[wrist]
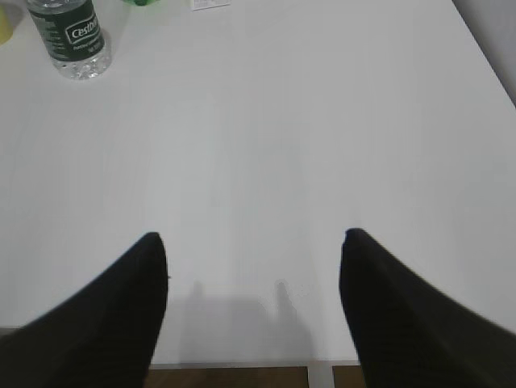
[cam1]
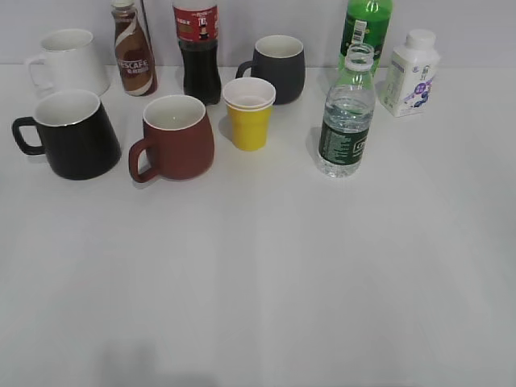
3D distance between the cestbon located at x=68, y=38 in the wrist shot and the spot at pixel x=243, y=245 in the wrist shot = 26 cm
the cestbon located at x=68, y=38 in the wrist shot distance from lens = 38 cm
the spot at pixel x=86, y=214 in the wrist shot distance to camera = 33 cm
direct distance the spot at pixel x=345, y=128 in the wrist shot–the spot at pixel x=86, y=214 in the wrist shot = 25 cm
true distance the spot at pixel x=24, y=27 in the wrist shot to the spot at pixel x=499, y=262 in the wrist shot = 54 cm
